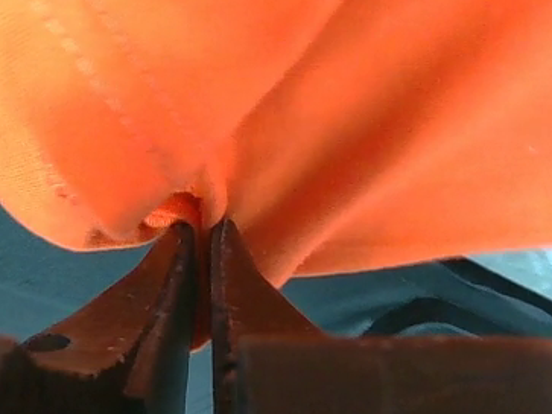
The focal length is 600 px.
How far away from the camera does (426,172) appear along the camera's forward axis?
0.454 feet

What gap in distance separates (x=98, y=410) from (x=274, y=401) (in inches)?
1.00

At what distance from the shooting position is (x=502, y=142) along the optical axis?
0.447 ft

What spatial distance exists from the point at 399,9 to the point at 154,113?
0.166 feet

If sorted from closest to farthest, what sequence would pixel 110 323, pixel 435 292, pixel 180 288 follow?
pixel 110 323, pixel 180 288, pixel 435 292

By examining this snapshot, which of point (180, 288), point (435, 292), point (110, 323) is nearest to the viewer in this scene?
point (110, 323)

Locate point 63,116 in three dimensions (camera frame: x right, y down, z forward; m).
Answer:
(-0.032, -0.014, 0.088)

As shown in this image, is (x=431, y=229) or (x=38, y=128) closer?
(x=38, y=128)

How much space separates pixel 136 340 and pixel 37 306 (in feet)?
0.332

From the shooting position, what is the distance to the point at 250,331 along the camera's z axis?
0.083 m

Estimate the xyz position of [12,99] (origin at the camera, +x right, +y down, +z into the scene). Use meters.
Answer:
(-0.040, -0.016, 0.086)

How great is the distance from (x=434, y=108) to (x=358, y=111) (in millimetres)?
15

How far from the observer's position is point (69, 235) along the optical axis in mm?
107

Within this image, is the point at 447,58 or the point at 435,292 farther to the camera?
the point at 435,292

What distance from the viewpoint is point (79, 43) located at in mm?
83

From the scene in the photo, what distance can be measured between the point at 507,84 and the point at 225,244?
2.59 inches

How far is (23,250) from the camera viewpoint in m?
0.148

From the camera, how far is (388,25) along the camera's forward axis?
11.3 centimetres

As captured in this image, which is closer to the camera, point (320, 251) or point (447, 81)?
point (447, 81)

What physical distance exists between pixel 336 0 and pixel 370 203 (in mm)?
56

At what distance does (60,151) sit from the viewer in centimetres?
9.0

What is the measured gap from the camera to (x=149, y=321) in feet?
0.282

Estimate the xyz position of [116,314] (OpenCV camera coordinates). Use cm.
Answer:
(-2.3, 1.6, 8.7)
